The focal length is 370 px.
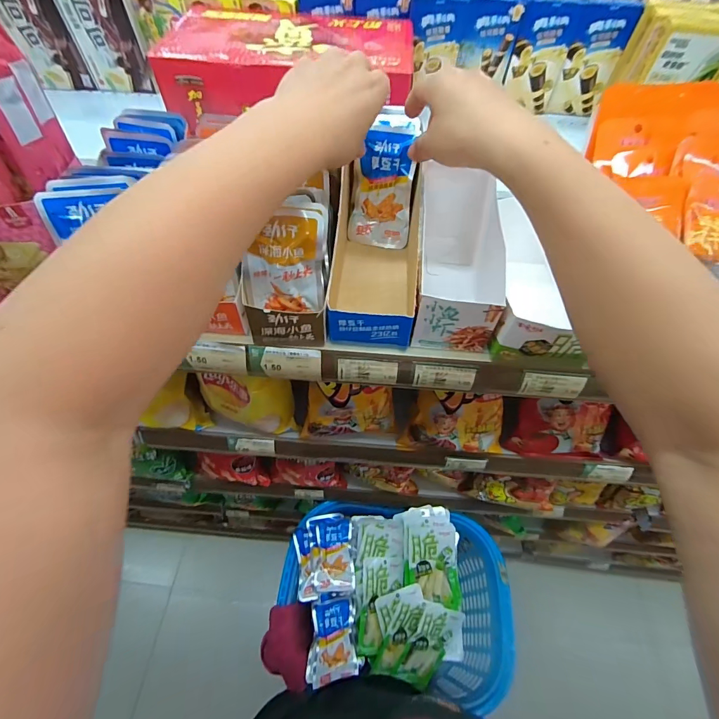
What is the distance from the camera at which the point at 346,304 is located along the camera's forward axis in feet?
1.293

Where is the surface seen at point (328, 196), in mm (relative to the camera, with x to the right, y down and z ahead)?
(-30, -157, 357)

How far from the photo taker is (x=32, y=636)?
0.141 meters

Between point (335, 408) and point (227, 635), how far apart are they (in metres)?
1.291

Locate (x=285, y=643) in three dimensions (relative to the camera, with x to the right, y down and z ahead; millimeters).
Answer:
(-126, 480, 627)

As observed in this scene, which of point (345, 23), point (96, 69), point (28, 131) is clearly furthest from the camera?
point (96, 69)

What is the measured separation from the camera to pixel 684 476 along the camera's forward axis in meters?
0.196

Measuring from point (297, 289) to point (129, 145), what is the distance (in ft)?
0.732

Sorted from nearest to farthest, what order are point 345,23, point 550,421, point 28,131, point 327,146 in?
point 327,146, point 28,131, point 550,421, point 345,23

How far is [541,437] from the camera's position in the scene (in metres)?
0.509

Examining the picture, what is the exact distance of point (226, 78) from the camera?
471mm

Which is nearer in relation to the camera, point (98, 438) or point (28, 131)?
point (98, 438)

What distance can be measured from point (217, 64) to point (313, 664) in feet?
2.888

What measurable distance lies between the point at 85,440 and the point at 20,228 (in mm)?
252

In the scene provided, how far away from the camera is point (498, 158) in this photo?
0.814 ft

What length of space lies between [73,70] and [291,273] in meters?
0.695

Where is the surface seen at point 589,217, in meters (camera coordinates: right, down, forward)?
(0.137, -0.085, 0.221)

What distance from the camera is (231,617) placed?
1.322 meters

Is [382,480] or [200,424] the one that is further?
[382,480]

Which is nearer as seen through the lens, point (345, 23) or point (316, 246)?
point (316, 246)

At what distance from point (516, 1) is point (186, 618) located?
5.747 ft

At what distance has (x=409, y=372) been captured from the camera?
362mm

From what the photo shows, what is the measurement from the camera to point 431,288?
1.359ft
